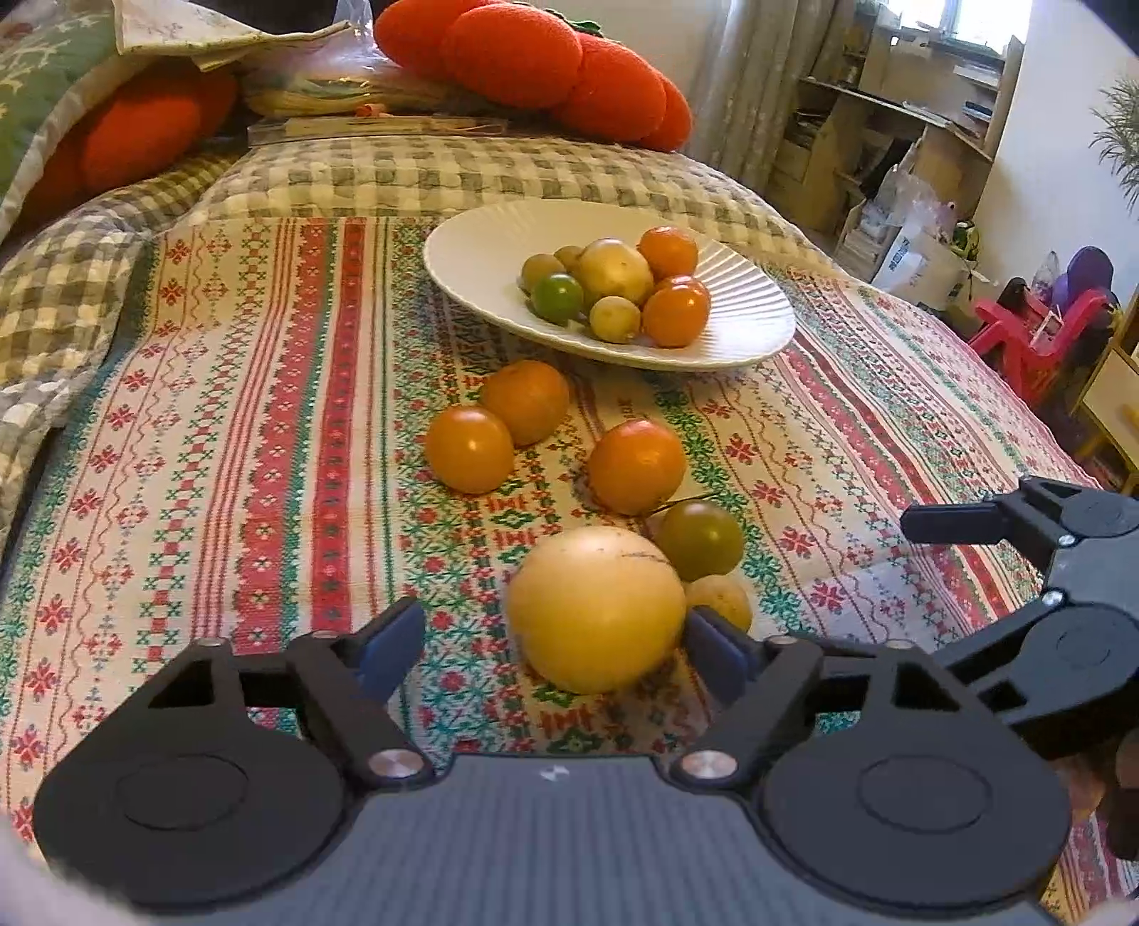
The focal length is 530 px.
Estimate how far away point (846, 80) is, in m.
1.694
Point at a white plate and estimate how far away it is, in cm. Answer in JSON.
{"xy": [476, 252], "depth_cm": 29.5}
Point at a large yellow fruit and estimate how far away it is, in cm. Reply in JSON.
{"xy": [595, 602], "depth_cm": 13.7}
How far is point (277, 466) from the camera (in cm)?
20.3
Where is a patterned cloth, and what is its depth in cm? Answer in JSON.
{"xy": [239, 480], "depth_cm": 19.6}
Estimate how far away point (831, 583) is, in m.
0.201
